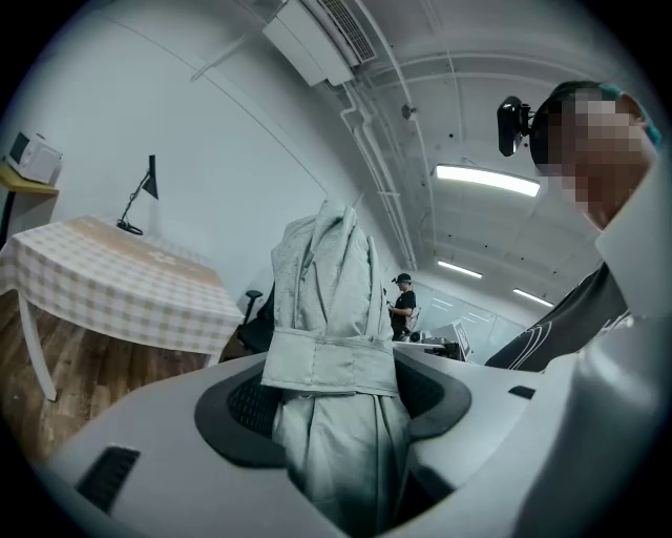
true distance the surface at 426,206 to the surface at 416,247 - 1.22 meters
the surface at 441,140 ↔ the surface at 471,218 distance - 1.97 meters
depth order the surface at 441,140 vs the surface at 327,264 - farther - the surface at 441,140
the surface at 229,297 z distance from camera - 0.73 meters
range to the surface at 426,206 - 3.30 meters
